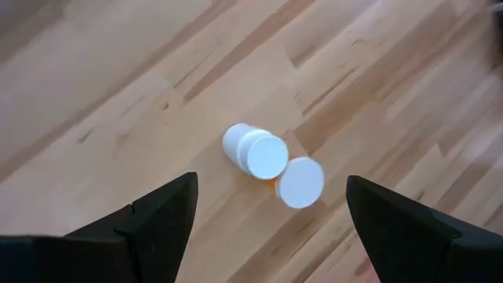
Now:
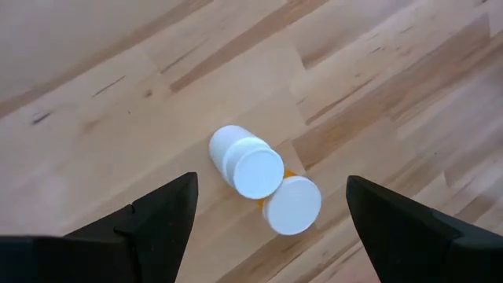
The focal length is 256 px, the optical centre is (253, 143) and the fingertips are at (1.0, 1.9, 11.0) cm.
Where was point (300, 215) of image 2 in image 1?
[307, 188]
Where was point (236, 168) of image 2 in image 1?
[248, 156]
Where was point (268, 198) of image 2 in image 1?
[278, 177]
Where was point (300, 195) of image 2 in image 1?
[305, 172]
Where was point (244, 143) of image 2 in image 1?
[252, 134]
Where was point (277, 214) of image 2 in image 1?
[287, 189]
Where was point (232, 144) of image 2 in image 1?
[242, 137]
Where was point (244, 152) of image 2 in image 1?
[252, 142]
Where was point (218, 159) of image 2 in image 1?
[232, 152]
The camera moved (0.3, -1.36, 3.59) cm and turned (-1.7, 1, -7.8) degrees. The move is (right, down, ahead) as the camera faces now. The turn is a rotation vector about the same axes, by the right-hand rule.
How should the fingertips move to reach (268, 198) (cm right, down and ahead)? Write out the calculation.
In image 1: (278, 177)
Lens distortion: small
Without the rotation = (278, 177) rotated by (1.7, -1, 7.8) degrees = (269, 172)
Disparity in y = 172 - 198 = -26 px
Pixels from centre = 172 - 143 = 29 px
Depth = (focal length · move down - pixels from centre · move ahead) / disparity = (256 · (-1.36) - 29 · 3.59) / (-26) = (-348.16 - 104.11) / (-26) = -452.27 / (-26) = 17.4 cm
Right of the camera = (x - centre x) · depth / focal length = (268 - 253) · 17.4 / 256 = 1.0 cm
Down from the camera = (y - centre y) · depth / focal length = (198 - 143) · 17.4 / 256 = 3.7 cm
Offset = (right, down, depth) - fingertips = (1.0, 3.7, 17.4) - (1.0, 1.9, 11.0) = (0.0, 1.8, 6.4) cm
Between the fingers? no
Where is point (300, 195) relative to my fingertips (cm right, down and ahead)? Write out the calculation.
In image 1: (305, 172)
Lens distortion: small
Without the rotation = (305, 172) rotated by (1.7, -1, 7.8) degrees = (296, 171)
Disparity in y = 171 - 195 = -24 px
Pixels from centre = 171 - 143 = 28 px
Depth = (focal length · move down - pixels from centre · move ahead) / disparity = (256 · (-1.36) - 28 · 3.59) / (-24) = (-348.16 - 100.52) / (-24) = -448.68 / (-24) = 18.7 cm
Right of the camera = (x - centre x) · depth / focal length = (300 - 253) · 18.7 / 256 = 3.4 cm
Down from the camera = (y - centre y) · depth / focal length = (195 - 143) · 18.7 / 256 = 3.8 cm
Offset = (right, down, depth) - fingertips = (3.4, 3.8, 18.7) - (1.0, 1.9, 11.0) = (2.4, 1.9, 7.7) cm
Between the fingers? no
